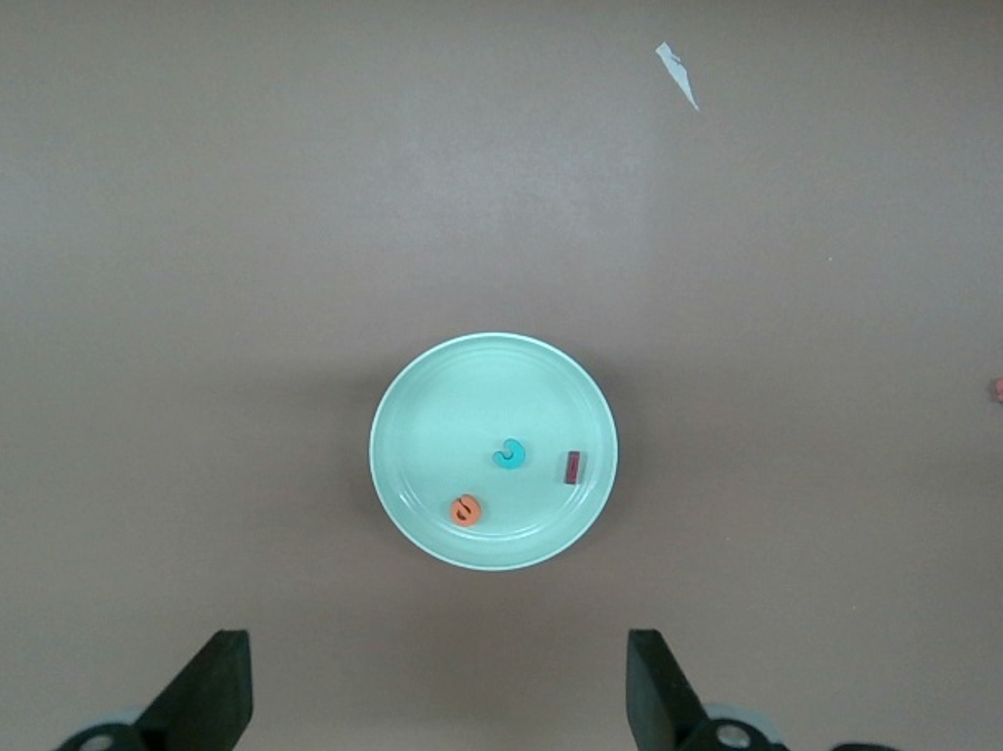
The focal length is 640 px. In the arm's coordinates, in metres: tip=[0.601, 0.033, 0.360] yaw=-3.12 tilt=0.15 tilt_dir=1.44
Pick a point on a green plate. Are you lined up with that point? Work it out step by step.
Green plate: pixel (473, 394)
Spot straight below the gripper: (477, 374)
Gap right in the image ≈ -0.003 m
Gap up in the image ≈ -0.017 m
Image right, in the arm's axes = (cos(yaw), sin(yaw)) = (cos(-3.12), sin(-3.12)) = (-1.000, -0.022)
Image up, in the arm's axes = (-sin(yaw), cos(yaw)) = (0.022, -1.000)
Move = gap right × image right + gap up × image up = -0.003 × (-1.000, -0.022) + (-0.017) × (0.022, -1.000) = (0.003, 0.017) m
New position = tip + move = (0.601, 0.033) + (0.003, 0.017) = (0.604, 0.050) m
Distance to move = √(0.003² + 0.017²) = 0.017 m
Lined up (within 0.02 m)? 0.017 < 0.02, so yes
